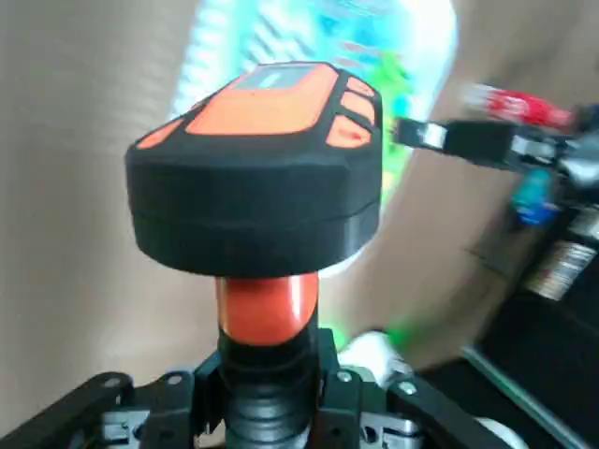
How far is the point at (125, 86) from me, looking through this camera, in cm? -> 40.0 cm
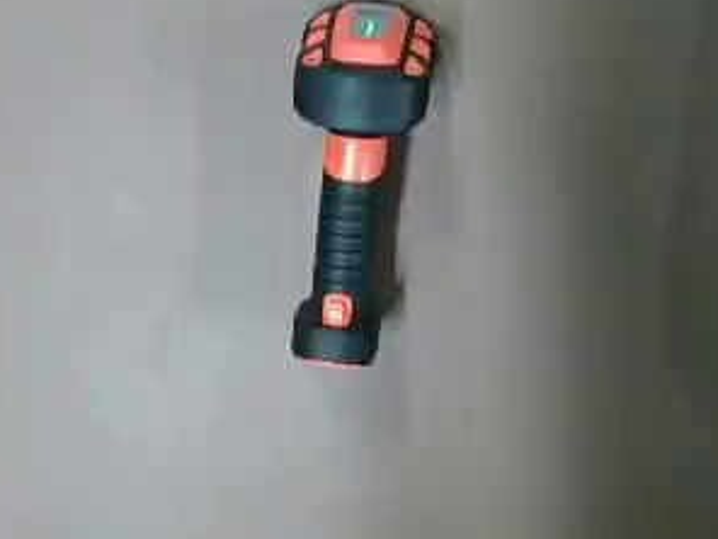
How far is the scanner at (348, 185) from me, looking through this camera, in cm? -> 49.2 cm
